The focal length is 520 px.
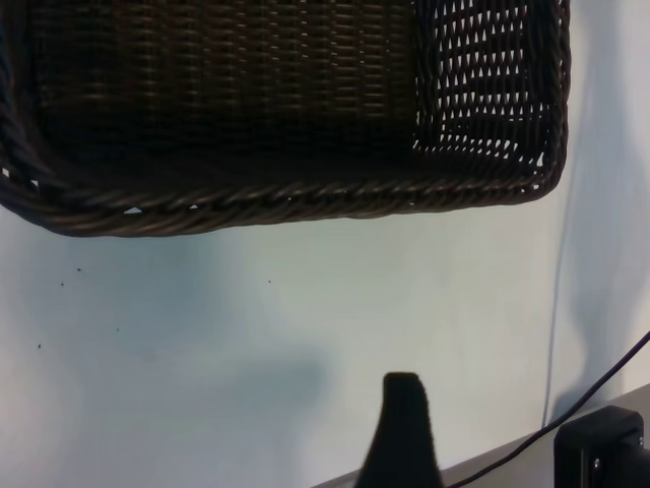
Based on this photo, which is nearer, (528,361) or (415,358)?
(415,358)

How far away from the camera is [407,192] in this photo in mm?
248

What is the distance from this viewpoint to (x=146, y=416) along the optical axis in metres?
0.280

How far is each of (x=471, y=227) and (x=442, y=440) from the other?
17.1 cm

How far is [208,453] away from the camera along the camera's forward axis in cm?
30.2

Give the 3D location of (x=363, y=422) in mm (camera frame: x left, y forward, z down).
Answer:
(-22, 371, 134)

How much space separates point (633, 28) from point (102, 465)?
0.608 m

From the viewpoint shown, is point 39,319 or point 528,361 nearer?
point 39,319

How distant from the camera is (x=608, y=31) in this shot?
525 millimetres

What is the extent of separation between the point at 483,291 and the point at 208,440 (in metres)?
0.253

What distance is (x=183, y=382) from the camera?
11.50 inches

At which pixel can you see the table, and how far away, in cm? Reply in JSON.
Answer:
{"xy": [203, 336], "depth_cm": 29.9}

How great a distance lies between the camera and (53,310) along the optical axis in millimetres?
253

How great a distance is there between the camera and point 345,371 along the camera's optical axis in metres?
0.360

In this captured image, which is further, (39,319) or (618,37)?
(618,37)

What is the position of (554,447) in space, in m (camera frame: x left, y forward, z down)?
(-0.214, 0.511, 0.208)

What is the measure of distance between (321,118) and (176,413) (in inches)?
7.30

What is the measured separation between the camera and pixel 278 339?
328mm
